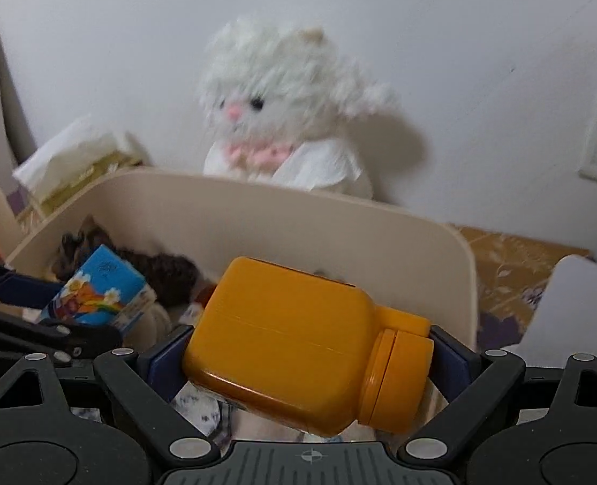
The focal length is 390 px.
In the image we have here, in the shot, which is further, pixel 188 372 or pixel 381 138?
pixel 381 138

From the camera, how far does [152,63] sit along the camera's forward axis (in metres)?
0.410

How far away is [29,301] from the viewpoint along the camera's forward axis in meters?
0.192

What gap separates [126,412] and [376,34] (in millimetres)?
344

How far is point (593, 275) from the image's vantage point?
7.05 inches

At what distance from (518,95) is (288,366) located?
0.323 m

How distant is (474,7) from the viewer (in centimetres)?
26.7

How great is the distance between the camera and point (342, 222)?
0.266m

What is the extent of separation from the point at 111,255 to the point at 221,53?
164mm

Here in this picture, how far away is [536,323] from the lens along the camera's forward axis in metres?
0.199

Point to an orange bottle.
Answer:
[297, 345]

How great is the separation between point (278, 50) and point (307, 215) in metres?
0.118

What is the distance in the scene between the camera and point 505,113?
0.317 m

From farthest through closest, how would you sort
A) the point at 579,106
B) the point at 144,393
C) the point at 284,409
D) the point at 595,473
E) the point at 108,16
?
the point at 108,16
the point at 579,106
the point at 284,409
the point at 144,393
the point at 595,473

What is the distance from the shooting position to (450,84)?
0.322 m

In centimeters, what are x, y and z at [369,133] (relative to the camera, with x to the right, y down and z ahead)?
(7.0, -10.9, 38.3)

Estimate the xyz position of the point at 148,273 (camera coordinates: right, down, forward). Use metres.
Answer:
(-0.125, 0.026, 0.317)

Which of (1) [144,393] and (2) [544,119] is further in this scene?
(2) [544,119]
